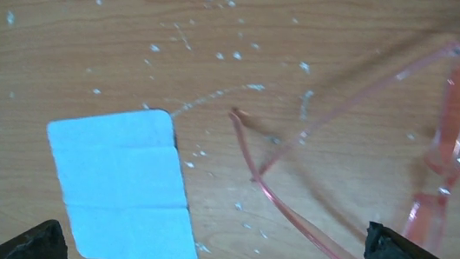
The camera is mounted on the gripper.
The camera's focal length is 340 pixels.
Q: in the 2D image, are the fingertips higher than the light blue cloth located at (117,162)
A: No
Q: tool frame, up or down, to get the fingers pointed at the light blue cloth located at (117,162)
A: down
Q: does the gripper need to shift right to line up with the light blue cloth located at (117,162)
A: No
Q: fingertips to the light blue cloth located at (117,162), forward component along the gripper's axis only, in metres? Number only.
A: 0.17
